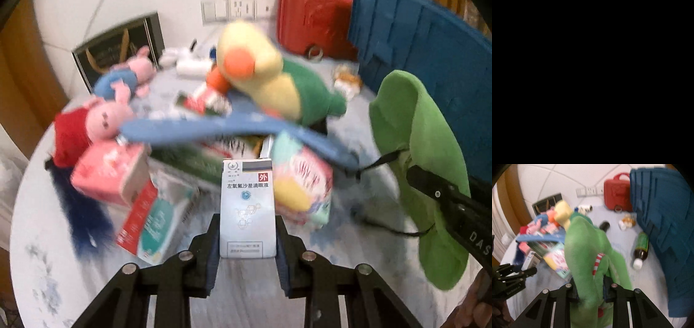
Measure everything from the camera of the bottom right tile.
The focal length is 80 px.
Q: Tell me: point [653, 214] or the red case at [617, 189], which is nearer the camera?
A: That would be point [653, 214].
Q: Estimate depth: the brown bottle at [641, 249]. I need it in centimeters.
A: Maybe 19.3 cm.
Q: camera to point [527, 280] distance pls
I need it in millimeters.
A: Roughly 209 mm.
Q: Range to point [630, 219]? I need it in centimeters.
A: Point [630, 219] sits about 33.5 cm away.
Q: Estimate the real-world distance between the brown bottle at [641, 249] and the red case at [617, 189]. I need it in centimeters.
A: Looks like 39.5 cm.
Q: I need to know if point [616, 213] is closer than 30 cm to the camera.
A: Nope
